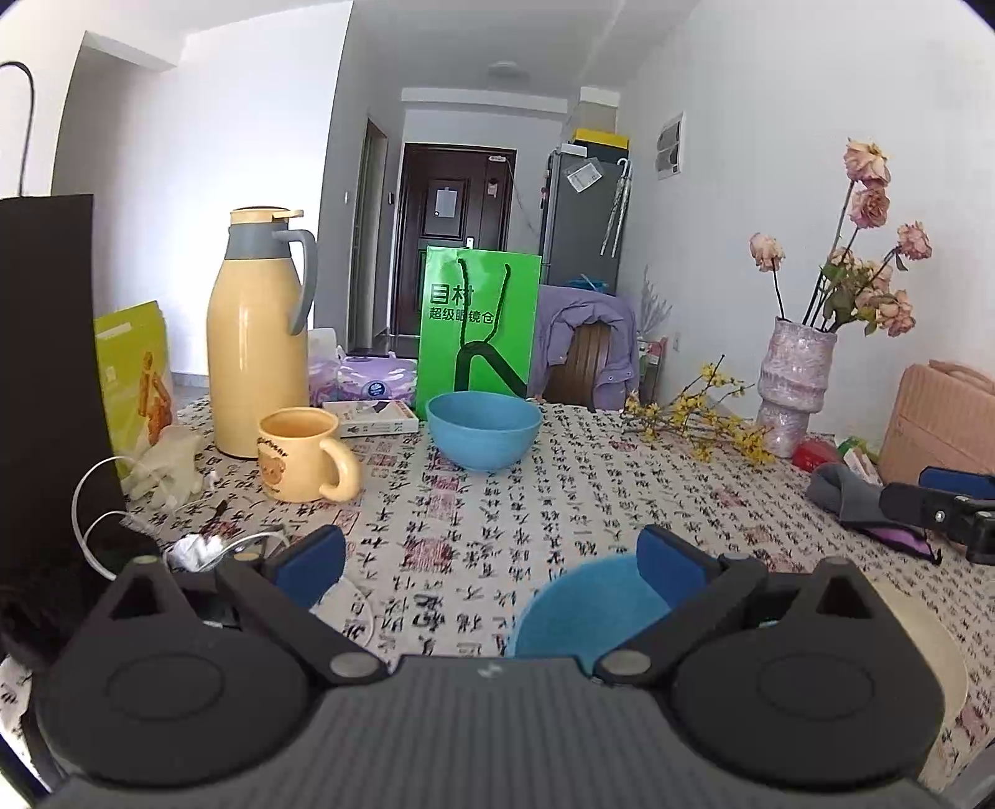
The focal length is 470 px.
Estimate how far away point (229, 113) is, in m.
2.214
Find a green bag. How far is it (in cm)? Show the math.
Pixel: (478, 296)
Opposite edges: (420, 332), (532, 341)
Size in the image = √((532 - 420)² + (341 - 332)²) = 112 px
True size ≈ 16.9 cm
Depth = focal length · true size / size in the image = 470 · 16.9 / 112 = 70.9 cm
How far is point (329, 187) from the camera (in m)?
2.599
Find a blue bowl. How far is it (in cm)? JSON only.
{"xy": [602, 602], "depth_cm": 27.2}
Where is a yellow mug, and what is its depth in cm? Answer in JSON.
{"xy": [302, 462], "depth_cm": 44.8}
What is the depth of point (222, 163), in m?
2.334
